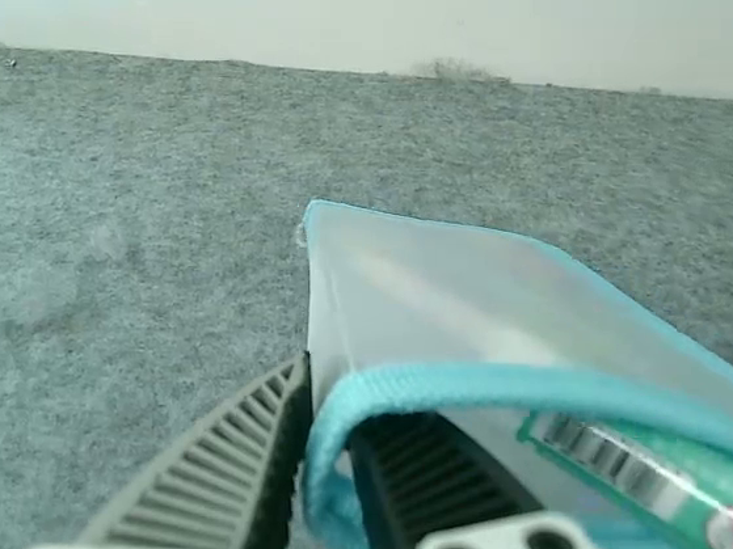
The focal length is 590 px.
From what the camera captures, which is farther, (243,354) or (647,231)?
(647,231)

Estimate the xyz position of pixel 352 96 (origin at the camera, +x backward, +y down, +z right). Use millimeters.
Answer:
(-395, -119, -10)

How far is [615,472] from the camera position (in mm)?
112

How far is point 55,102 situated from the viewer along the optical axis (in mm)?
369

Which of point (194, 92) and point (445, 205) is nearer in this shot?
point (445, 205)

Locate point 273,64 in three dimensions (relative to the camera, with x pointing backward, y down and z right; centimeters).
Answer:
(-41.7, -14.7, -6.5)

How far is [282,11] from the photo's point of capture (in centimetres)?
39.2

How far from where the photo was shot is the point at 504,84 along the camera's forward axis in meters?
0.418

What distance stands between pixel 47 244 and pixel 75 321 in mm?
53

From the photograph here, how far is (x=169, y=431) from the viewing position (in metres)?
0.224

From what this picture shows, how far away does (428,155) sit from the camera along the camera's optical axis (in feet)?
1.168

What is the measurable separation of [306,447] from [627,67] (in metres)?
0.399

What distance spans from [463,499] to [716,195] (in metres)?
0.330

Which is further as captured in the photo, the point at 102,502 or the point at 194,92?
the point at 194,92

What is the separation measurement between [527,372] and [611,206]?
0.256 meters

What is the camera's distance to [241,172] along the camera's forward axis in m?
0.334

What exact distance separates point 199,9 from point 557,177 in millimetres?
255

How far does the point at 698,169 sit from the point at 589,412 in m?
0.313

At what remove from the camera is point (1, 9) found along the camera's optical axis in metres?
0.394

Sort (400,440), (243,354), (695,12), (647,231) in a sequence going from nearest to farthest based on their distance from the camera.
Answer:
(400,440), (243,354), (647,231), (695,12)

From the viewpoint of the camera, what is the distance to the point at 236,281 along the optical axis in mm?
279

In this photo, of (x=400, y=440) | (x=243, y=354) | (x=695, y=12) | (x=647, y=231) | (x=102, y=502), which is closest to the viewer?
(x=400, y=440)

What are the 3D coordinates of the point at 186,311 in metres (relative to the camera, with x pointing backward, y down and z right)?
(-0.264, 0.016, -0.079)
